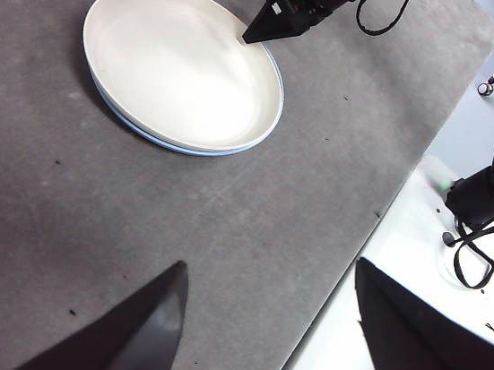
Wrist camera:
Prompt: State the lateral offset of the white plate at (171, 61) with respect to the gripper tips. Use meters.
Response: About 0.109 m to the left, I think.

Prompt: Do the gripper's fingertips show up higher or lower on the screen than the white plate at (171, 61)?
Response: The gripper's fingertips are lower in the picture.

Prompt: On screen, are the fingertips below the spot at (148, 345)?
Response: No.

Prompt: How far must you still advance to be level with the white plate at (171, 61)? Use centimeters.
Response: 34.2 cm or so.

